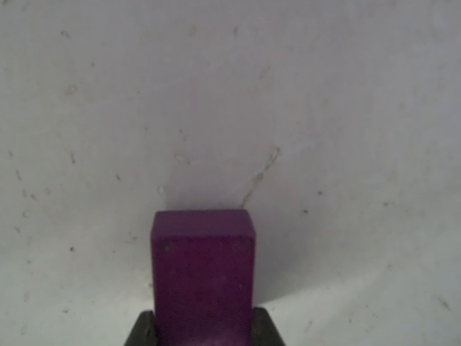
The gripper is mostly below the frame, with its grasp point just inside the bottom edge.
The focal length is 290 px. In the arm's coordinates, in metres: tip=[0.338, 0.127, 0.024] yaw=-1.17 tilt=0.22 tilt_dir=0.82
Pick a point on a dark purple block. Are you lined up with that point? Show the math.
Dark purple block: at (201, 242)
Going straight down, the gripper lands at: (202, 326)
Error right in the picture ≈ 0.001 m
Error up in the picture ≈ 0.033 m
Picture right, in the arm's axes = (cos(yaw), sin(yaw)) = (cos(-1.17), sin(-1.17)) = (0.390, -0.921)
Picture up, in the arm's axes = (-sin(yaw), cos(yaw)) = (0.921, 0.390)
Move = error right · picture right + error up · picture up = 0.001 · (0.390, -0.921) + 0.033 · (0.921, 0.390) = (0.031, 0.012) m
New position = tip + move = (0.338, 0.127) + (0.031, 0.012) = (0.369, 0.139) m
Length of the move = √(0.031² + 0.012²) = 0.033 m
Lined up (within 0.02 m)? 0.033 ≥ 0.02, so no
